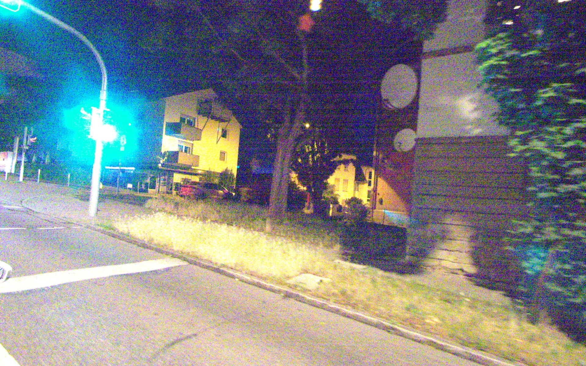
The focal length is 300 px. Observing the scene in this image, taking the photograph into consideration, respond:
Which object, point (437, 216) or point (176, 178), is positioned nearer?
point (437, 216)

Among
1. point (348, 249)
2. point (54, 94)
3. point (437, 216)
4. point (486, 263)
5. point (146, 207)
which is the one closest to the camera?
point (486, 263)

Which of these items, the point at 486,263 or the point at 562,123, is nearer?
the point at 562,123

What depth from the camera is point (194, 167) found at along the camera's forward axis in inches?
1282

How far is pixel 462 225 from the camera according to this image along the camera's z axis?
666cm

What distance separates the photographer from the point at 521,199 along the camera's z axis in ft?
20.1

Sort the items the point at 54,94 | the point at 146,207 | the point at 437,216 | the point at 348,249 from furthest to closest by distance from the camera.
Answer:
1. the point at 54,94
2. the point at 146,207
3. the point at 348,249
4. the point at 437,216

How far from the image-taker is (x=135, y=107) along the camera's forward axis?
104ft

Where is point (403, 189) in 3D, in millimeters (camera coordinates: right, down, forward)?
(7150, -110, 19739)

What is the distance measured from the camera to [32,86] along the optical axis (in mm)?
23010

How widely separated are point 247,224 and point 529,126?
829 cm

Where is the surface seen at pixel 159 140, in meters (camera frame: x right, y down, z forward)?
(-13.16, -4.75, 29.36)

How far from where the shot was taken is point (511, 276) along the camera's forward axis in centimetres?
609

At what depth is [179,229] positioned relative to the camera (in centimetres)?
734

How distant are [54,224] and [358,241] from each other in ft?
27.9

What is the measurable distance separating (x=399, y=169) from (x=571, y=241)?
17086 millimetres

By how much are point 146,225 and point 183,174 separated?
83.2 ft

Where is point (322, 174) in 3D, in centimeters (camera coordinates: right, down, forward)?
(207, -116, 2200)

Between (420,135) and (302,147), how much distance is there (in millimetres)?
5842

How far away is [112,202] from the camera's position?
43.4ft

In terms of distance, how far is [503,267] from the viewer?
6175 mm

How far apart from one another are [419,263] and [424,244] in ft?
1.41
